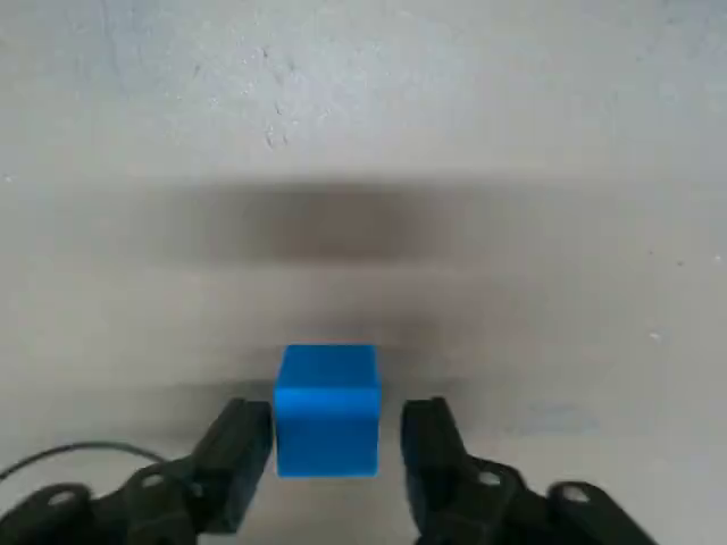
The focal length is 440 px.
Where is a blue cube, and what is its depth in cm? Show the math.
Pixel: (326, 408)
Opposite edges: (327, 344), (327, 477)
Span in pixels = 477 - 344 = 133 px
Physical span ~ 4.6 cm
Depth = focal length * physical span / span in pixels = 440 * 4.6 / 133 = 15.2 cm
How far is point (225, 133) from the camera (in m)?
0.149
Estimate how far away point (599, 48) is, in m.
0.147
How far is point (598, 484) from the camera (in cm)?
19.9
